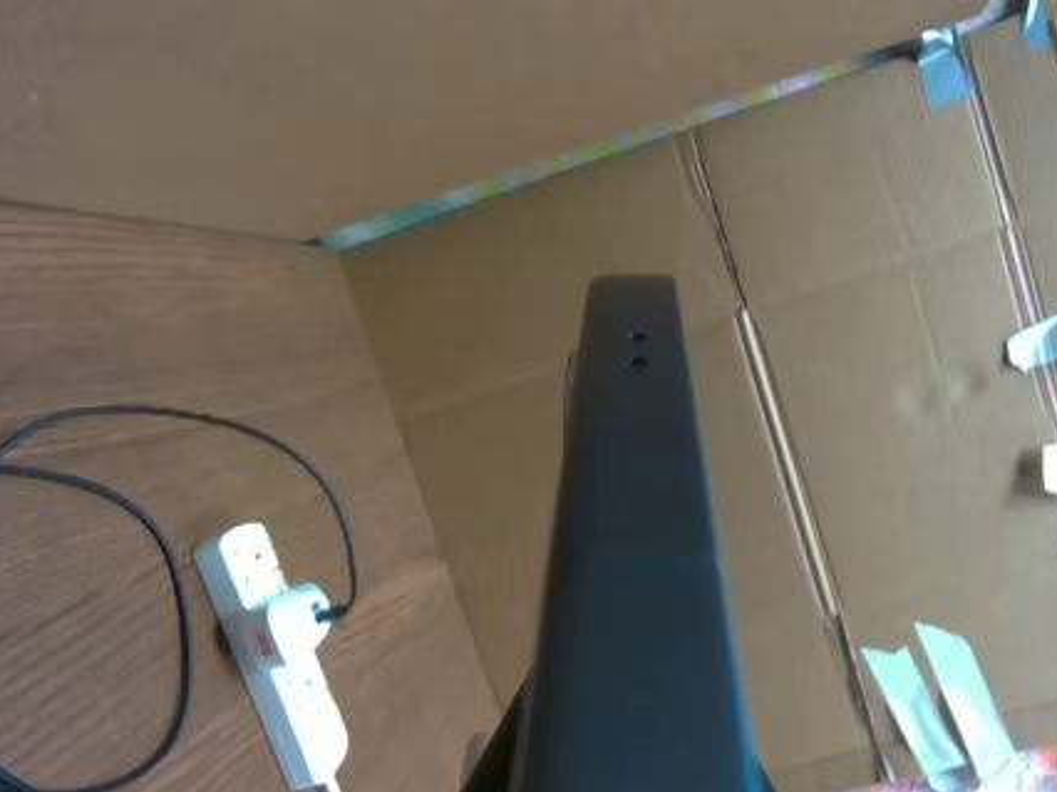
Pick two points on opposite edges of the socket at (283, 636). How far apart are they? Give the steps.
Real size ≈ 20.6 cm
Opposite edges: (239, 528), (337, 767)
Size in pixels = √((337 - 239)² + (767 - 528)²) = 258 px
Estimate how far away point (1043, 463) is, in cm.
90.7
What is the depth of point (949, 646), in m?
0.937
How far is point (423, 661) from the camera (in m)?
0.869
